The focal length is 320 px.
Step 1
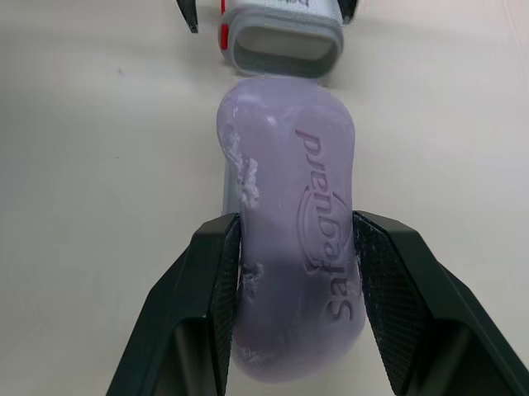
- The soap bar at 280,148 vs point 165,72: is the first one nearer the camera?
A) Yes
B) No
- A
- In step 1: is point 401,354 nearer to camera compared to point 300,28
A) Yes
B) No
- A
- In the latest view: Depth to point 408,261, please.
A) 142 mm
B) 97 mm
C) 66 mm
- C
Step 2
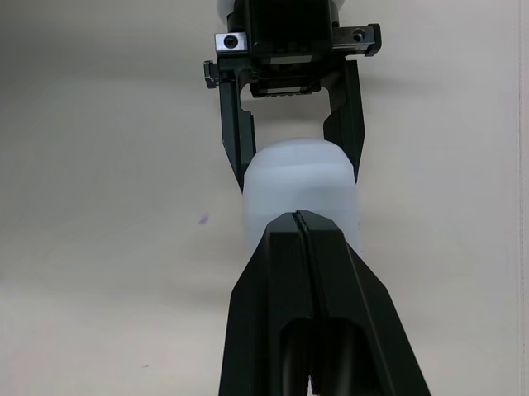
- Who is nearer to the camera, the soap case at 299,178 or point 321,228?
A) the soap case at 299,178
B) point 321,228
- B
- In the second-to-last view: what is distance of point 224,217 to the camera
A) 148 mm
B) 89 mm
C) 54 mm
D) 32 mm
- B
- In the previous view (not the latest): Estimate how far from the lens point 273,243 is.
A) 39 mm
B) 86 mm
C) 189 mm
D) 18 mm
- B
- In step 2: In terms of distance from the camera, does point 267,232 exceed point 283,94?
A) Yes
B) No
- B
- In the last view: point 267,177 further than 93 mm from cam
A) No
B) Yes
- B
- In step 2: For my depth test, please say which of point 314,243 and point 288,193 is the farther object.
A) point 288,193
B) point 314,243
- A
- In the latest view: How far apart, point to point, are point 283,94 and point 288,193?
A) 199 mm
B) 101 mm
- B
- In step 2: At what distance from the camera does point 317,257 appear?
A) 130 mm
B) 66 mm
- B
